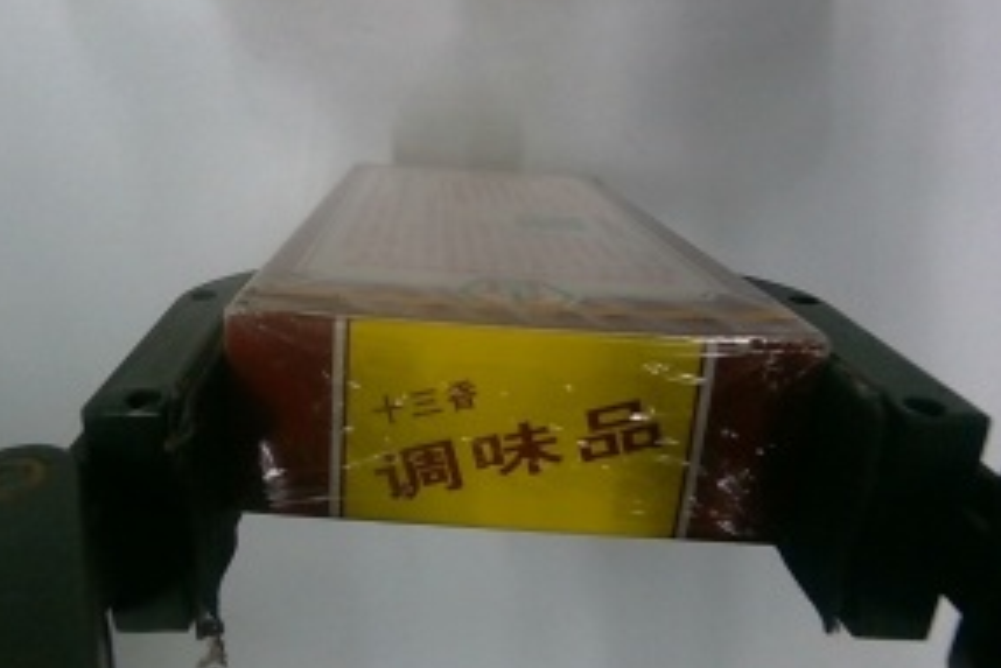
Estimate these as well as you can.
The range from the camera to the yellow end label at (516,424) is 0.07 m.
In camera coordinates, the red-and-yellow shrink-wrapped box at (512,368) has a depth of 0.07 m.
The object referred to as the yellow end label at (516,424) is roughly 0.03 m long.
